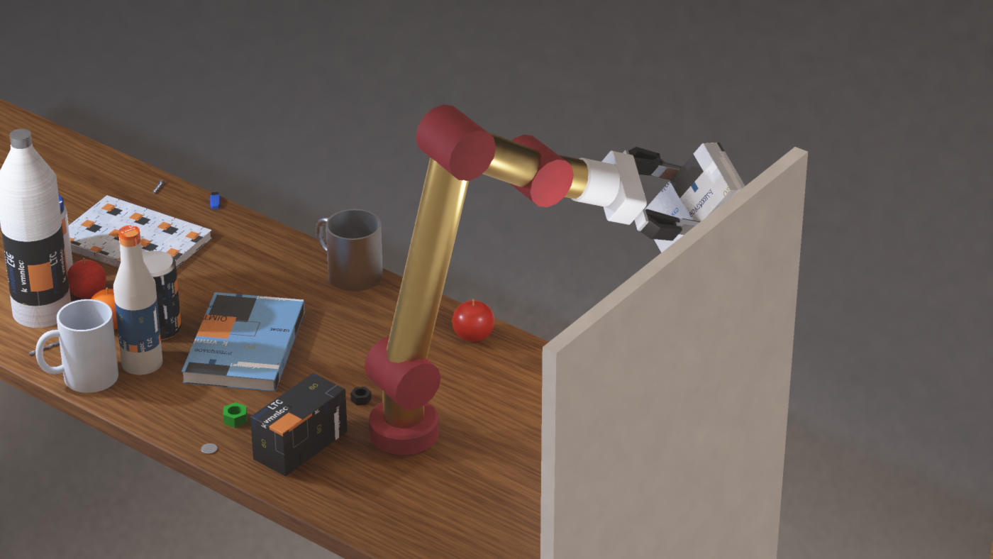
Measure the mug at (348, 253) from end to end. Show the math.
True span ≈ 12.5 cm
Edges: (347, 209), (350, 290)
Span in pixels = √((350 − 347)² + (290 − 209)²) = 81 px
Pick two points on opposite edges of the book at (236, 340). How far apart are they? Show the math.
True span ≈ 14.3 cm
Edges: (196, 337), (291, 346)
Span in pixels = √((291 − 196)² + (346 − 337)²) = 95 px
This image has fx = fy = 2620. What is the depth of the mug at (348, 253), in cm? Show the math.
Depth = focal length × true span ÷ span in pixels = 2620 × 12.5 ÷ 81 = 404.3 cm
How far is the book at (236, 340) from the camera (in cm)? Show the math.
Depth = focal length × true span ÷ span in pixels = 2620 × 14.3 ÷ 95 = 394.4 cm
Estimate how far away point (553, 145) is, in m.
5.888
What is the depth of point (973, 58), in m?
6.204
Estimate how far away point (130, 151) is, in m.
5.872
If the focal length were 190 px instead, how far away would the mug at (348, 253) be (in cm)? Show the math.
Depth = focal length × true span ÷ span in pixels = 190 × 12.5 ÷ 81 = 29.3 cm
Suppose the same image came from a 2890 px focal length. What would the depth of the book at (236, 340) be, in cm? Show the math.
Depth = focal length × true span ÷ span in pixels = 2890 × 14.3 ÷ 95 = 435.0 cm
